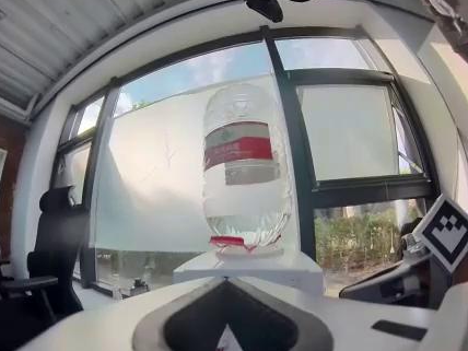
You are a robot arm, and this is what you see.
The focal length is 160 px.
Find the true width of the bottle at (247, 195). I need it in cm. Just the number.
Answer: 21.1
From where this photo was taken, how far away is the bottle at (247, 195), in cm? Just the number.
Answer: 35.8
